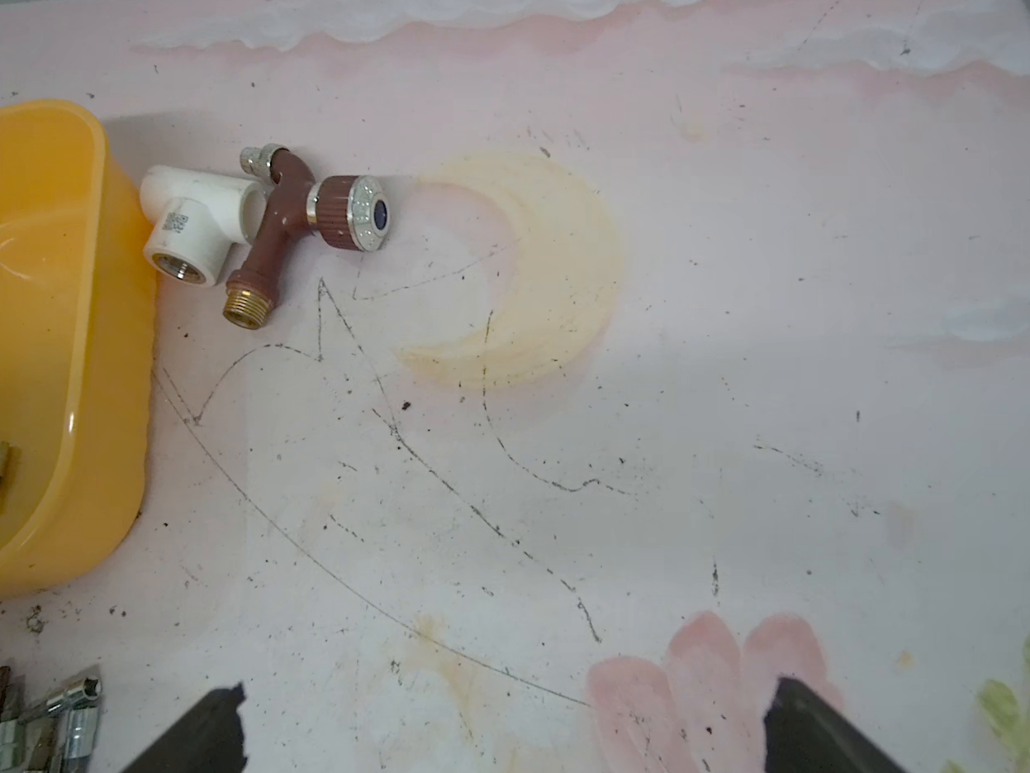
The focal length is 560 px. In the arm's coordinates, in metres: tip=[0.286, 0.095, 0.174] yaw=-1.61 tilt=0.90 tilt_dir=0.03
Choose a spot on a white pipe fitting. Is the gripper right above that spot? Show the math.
White pipe fitting: at (199, 213)
Going straight down, the gripper lands at: (530, 689)
Offset right in the picture ≈ -0.178 m
Offset up in the picture ≈ 0.217 m
Picture right, in the arm's axes = (cos(yaw), sin(yaw)) = (cos(-1.61), sin(-1.61)) = (-0.039, -0.999)
Picture up, in the arm's axes = (-sin(yaw), cos(yaw)) = (0.999, -0.039)
Move = offset right * picture right + offset up * picture up = -0.178 * (-0.039, -0.999) + 0.217 * (0.999, -0.039) = (0.224, 0.169) m
New position = tip + move = (0.286, 0.095) + (0.224, 0.169) = (0.510, 0.264) m
Distance to move = sqrt(0.224^2 + 0.169^2) = 0.281 m
Lined up (within 0.02 m)? 0.281 >= 0.02, so no
